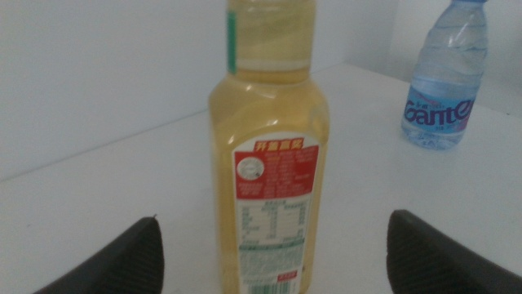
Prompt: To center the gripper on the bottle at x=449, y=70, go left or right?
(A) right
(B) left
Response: (A) right

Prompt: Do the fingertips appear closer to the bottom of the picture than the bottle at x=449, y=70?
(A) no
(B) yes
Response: (B) yes

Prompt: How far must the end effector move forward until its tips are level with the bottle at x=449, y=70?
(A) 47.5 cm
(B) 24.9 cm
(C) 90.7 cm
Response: (B) 24.9 cm

